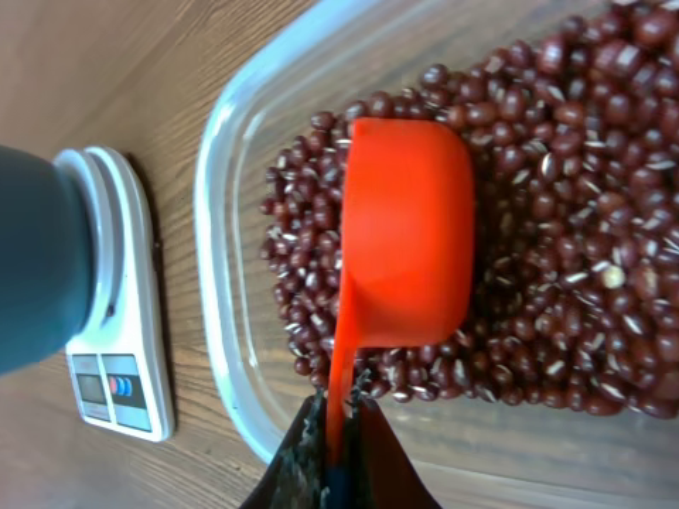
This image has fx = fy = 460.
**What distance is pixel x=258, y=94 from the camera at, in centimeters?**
Depth: 13.0cm.

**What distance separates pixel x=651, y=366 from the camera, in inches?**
It's 3.8in away.

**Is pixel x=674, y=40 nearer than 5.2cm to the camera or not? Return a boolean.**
False

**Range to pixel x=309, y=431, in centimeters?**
Somewhere near 7.5cm.

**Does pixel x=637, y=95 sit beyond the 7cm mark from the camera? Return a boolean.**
True

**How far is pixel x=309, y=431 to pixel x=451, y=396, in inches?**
Roughly 2.7in in a straight line.

